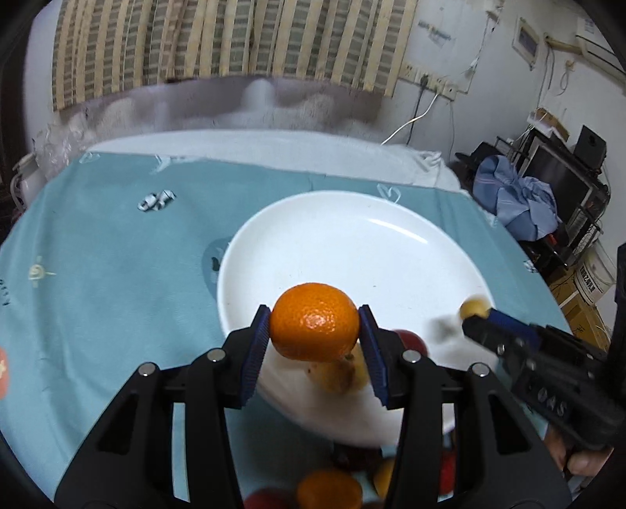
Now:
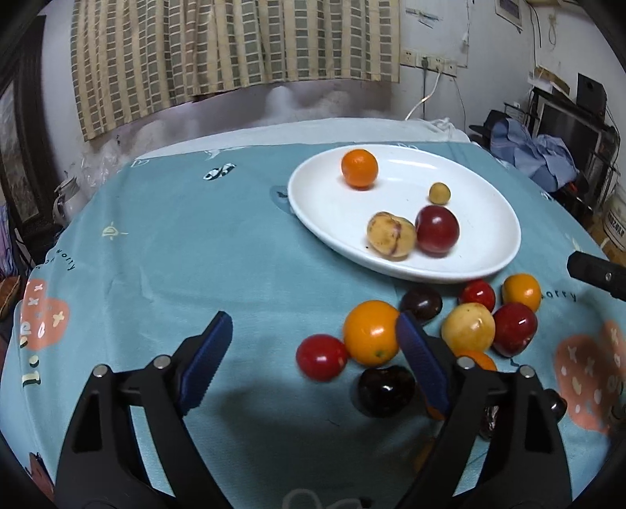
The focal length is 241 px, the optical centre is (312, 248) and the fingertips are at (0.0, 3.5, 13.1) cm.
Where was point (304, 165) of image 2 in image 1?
[254, 220]
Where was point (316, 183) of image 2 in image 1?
[263, 251]
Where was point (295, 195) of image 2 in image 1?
[226, 275]
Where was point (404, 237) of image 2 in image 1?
[356, 385]
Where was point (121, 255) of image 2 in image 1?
[47, 308]
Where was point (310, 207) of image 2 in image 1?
[240, 300]
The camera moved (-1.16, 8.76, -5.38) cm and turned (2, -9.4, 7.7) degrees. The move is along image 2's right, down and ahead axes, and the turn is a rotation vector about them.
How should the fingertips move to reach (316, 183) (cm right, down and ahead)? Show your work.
Same point in image 1: (263, 251)
Lens distortion: small
Corrected for the turn = (263, 251) rotated by (-2, 9.4, -7.7) degrees = (304, 263)
Parallax in y = 263 - 183 = 80 px
Pixels from centre = 263 - 248 = 15 px
Depth = (focal length × move down - pixels from centre × move ahead) / parallax = (241 × 8.76 - 15 × (-5.38)) / 80 = (2111.16 - (-80.7)) / 80 = 2191.86 / 80 = 27.4 cm
Right of the camera ≈ 0.4 cm
Down from the camera ≈ -7.6 cm
Offset = (right, down, depth) - fingertips = (0.4, -7.6, 27.4) - (0.0, 3.5, 13.1) = (0.4, -11.1, 14.3) cm
Would the fingertips close on that exact spot? no
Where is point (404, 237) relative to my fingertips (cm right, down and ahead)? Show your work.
Same point in image 1: (356, 385)
Lens distortion: too large to triangulate
Depth by eye ≈ 17.2 cm
Right of the camera ≈ 6.9 cm
Down from the camera ≈ -0.8 cm
Offset = (right, down, depth) - fingertips = (6.9, -0.8, 17.2) - (0.0, 3.5, 13.1) = (6.9, -4.3, 4.1) cm
Would the fingertips close on that exact spot? no
